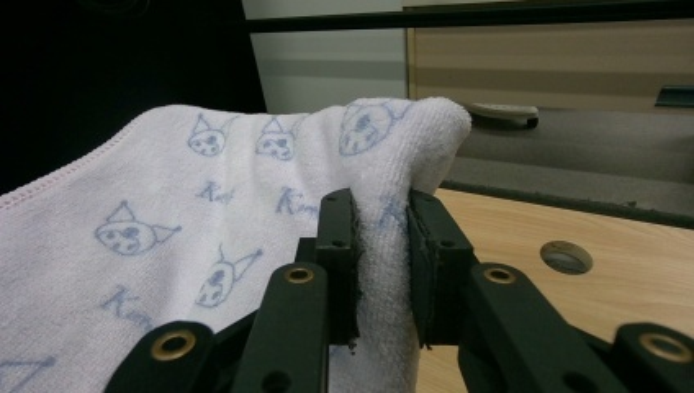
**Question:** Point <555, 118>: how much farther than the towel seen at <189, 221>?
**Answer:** That's about 1.648 metres.

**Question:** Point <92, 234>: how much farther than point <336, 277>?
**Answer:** That's about 0.039 metres.

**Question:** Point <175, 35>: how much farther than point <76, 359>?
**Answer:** That's about 0.966 metres.

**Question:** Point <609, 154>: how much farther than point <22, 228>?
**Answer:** That's about 1.369 metres.

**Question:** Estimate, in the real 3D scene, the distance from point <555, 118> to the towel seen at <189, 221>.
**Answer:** Straight line: 2.023 metres.

